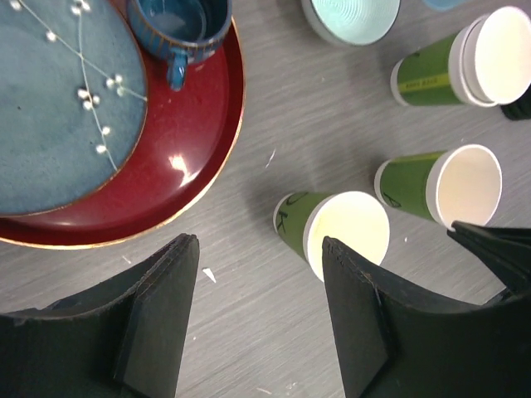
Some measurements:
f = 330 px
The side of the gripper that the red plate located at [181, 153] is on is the left.
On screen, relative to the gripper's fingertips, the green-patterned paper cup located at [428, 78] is higher.
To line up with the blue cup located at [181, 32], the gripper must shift left.
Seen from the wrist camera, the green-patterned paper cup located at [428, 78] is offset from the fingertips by 7.2 inches right.
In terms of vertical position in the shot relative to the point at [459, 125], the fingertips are further down.
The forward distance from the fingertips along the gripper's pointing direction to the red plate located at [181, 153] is 6.5 inches.
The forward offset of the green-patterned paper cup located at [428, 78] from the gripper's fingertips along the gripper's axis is 9.7 inches.
